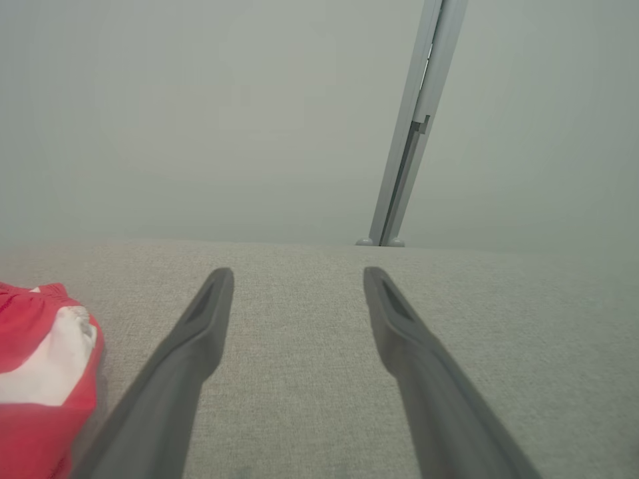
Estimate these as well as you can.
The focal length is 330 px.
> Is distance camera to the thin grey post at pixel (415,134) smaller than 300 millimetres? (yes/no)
No
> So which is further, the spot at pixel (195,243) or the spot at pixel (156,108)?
The spot at pixel (156,108)
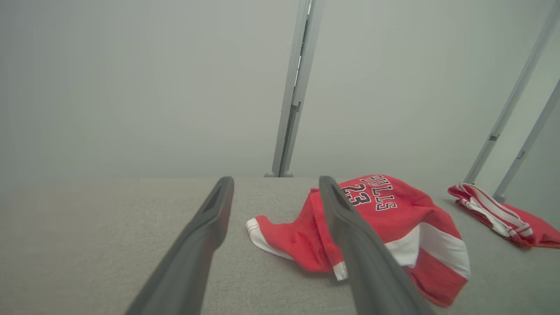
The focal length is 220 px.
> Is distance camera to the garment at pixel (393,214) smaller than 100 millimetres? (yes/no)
No
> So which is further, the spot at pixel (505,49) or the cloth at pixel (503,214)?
The spot at pixel (505,49)
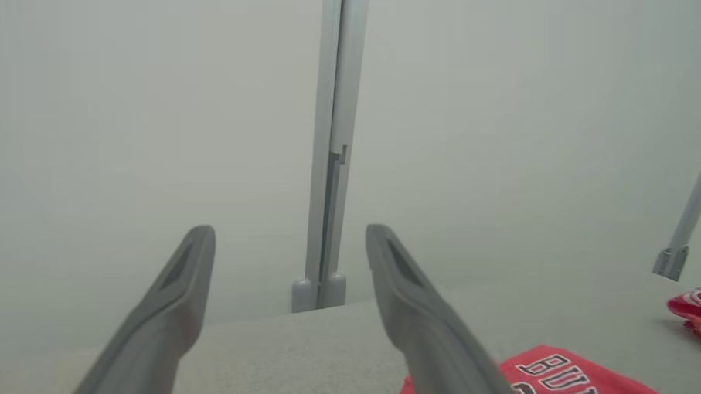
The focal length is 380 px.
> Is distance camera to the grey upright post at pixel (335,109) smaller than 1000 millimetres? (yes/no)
Yes
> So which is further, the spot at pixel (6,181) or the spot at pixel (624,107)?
The spot at pixel (624,107)
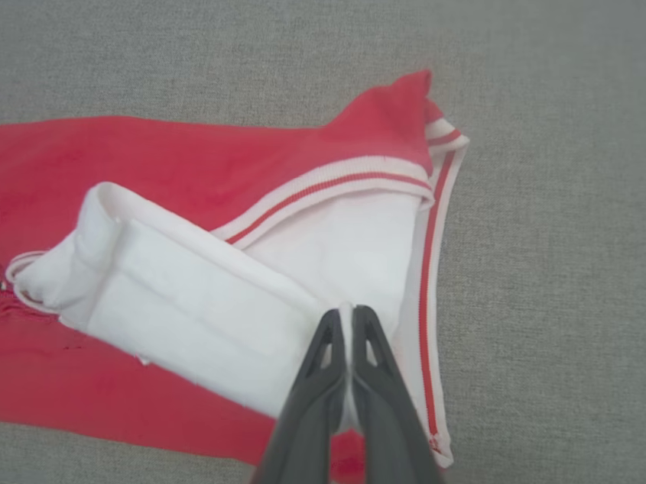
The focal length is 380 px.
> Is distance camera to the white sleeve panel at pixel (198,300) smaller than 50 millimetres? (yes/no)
No
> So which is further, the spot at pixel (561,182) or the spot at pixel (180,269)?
The spot at pixel (561,182)
